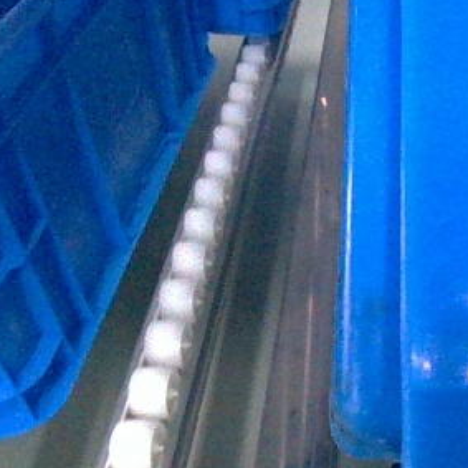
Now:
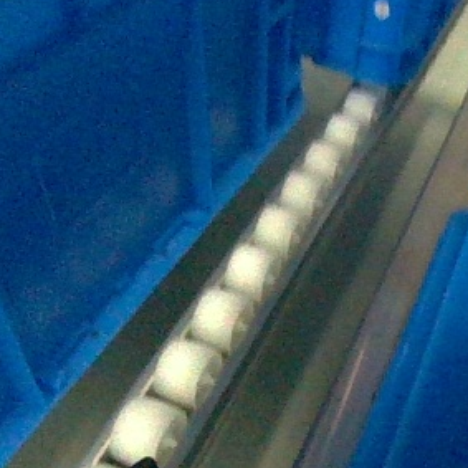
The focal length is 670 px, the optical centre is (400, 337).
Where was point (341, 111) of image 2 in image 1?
[242, 66]
